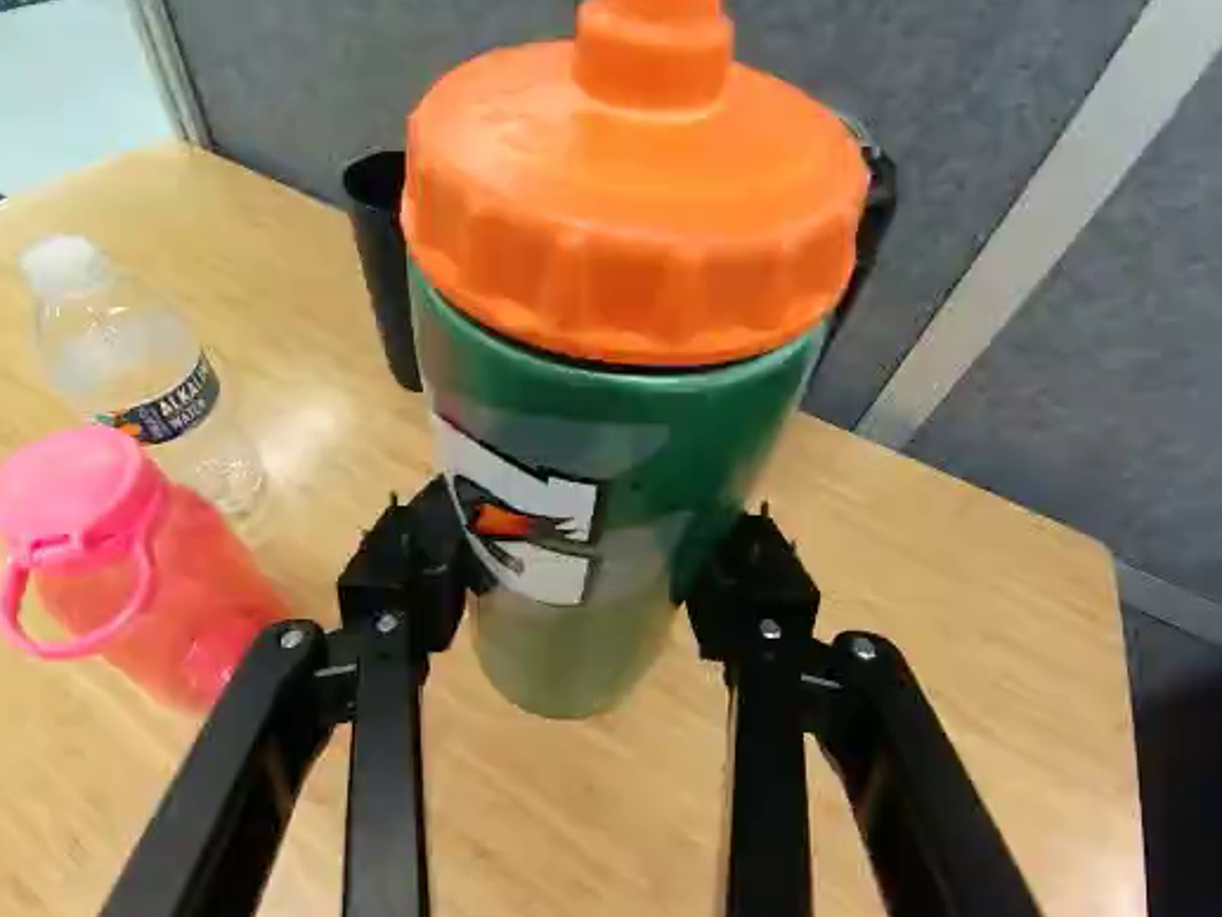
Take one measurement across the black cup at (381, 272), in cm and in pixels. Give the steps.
Actual span: about 15.7 cm
Endpoints: (372, 155), (389, 367)
Apparent span = sqrt((389 - 372)^2 + (367 - 155)^2) = 213 px
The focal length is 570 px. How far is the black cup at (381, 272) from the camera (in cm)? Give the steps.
Depth = focal length * actual span / apparent span = 570 * 15.7 / 213 = 42.0 cm
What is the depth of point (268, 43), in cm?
57.7
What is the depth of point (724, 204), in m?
0.063
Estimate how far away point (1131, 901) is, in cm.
27.4
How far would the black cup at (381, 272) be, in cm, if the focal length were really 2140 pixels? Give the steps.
Depth = focal length * actual span / apparent span = 2140 * 15.7 / 213 = 157.7 cm
